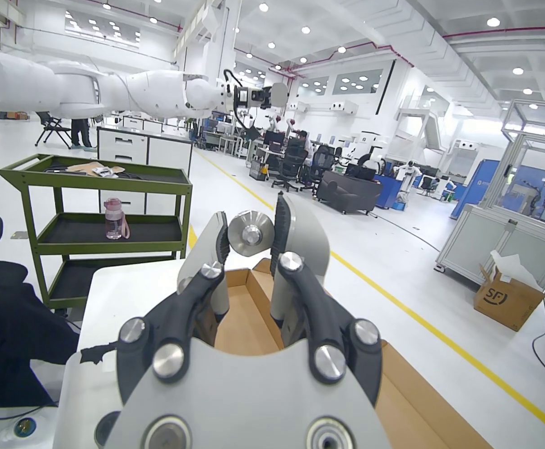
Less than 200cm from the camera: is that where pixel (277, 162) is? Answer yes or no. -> no
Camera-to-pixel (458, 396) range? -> approx. 111cm
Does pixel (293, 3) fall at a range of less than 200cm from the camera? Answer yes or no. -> no
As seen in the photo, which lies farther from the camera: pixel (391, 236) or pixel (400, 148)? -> pixel (400, 148)
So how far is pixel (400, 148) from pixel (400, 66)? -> approx. 203cm
